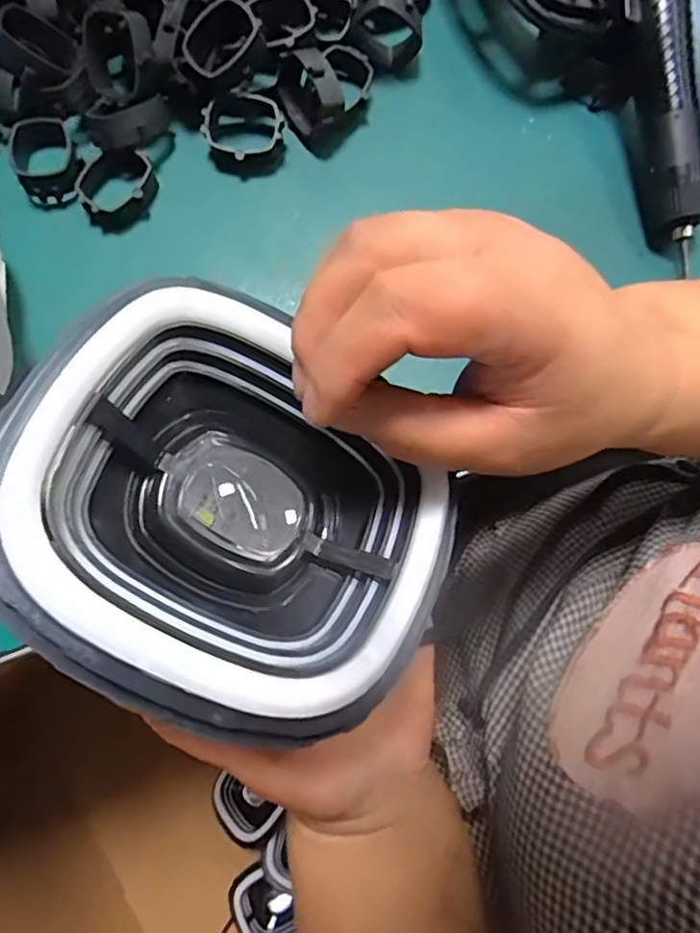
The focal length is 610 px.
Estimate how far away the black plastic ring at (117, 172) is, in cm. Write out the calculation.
Edges: (117, 150), (117, 232)
Actual size ≈ 5.1 cm
Size in the image = 232 - 150 = 82 px
Depth = focal length * actual size / size in the image = 610 * 5.1 / 82 = 37.9 cm
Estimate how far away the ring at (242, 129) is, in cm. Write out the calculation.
Edges: (242, 91), (242, 178)
Actual size ≈ 5.5 cm
Size in the image = 178 - 91 = 87 px
Depth = focal length * actual size / size in the image = 610 * 5.5 / 87 = 38.6 cm
